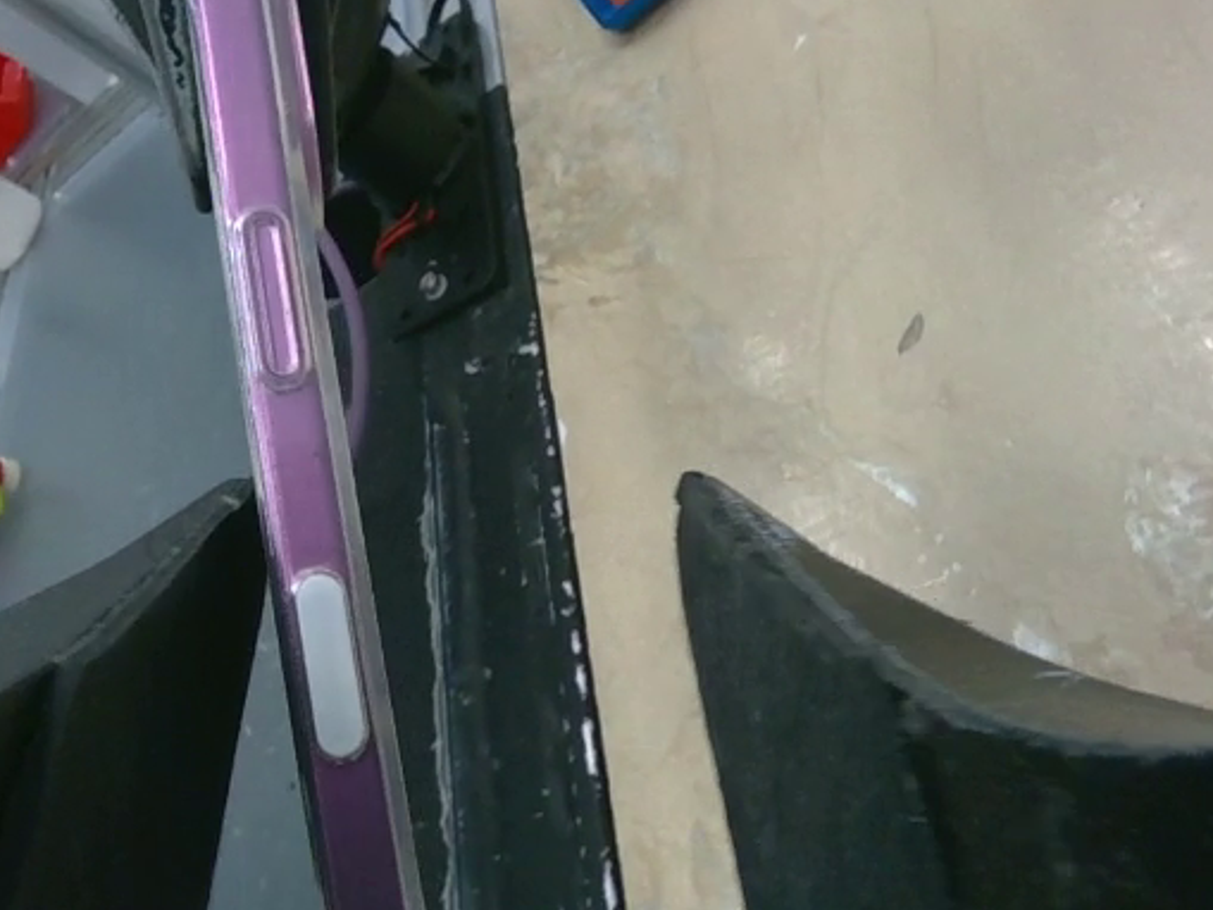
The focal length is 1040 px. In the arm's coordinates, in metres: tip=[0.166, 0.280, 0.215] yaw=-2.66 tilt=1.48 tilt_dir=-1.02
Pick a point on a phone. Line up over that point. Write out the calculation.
Phone: at (258, 113)
Going straight down, the gripper lands at: (953, 813)
Error right in the picture ≈ 0.017 m, ignoring height (the point only appears left of the landing spot because of the viewpoint)
Error up in the picture ≈ 0.027 m
Picture right, in the arm's axes = (cos(yaw), sin(yaw)) = (cos(-2.66), sin(-2.66)) = (-0.886, -0.463)
Picture up, in the arm's axes = (-sin(yaw), cos(yaw)) = (0.463, -0.886)
Move = error right * picture right + error up * picture up = 0.017 * (-0.886, -0.463) + 0.027 * (0.463, -0.886) = (-0.003, -0.032) m
New position = tip + move = (0.166, 0.280) + (-0.003, -0.032) = (0.163, 0.248) m
Distance to move = sqrt((-0.003)^2 + (-0.032)^2) = 0.032 m
Lined up to begin with (within 0.02 m)? 0.032 >= 0.02, so no
